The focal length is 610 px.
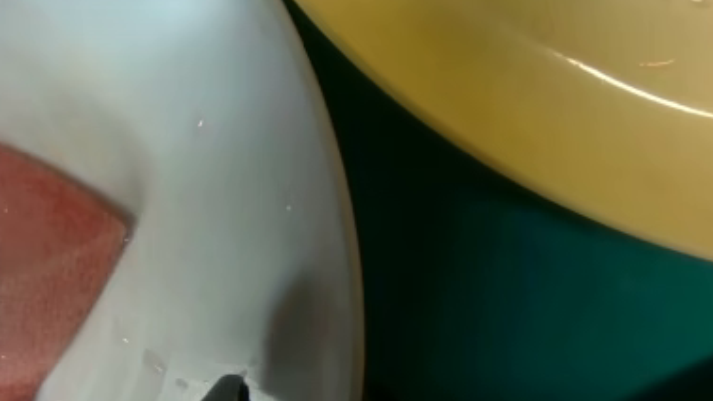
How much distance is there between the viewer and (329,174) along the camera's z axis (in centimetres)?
9.7

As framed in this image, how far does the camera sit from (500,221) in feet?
0.321

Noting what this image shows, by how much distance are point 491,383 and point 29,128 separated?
9.1 centimetres

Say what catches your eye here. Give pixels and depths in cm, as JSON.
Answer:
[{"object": "yellow-green plate", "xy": [606, 21], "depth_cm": 8.6}]

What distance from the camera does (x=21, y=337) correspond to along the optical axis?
0.312 ft

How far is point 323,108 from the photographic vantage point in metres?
0.096

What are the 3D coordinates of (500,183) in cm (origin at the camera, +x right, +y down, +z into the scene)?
(2.2, -0.3, 9.7)

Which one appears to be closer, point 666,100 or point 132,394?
point 666,100

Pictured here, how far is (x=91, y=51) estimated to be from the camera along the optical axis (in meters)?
0.101

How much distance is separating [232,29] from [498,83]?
0.135 ft

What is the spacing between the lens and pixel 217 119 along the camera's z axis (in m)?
0.099

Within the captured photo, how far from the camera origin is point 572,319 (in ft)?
0.322

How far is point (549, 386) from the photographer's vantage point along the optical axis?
100 millimetres

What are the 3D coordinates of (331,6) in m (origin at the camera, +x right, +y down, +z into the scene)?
(-0.003, -0.025, 0.079)

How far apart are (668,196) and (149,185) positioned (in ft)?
0.257

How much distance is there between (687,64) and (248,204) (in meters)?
0.067
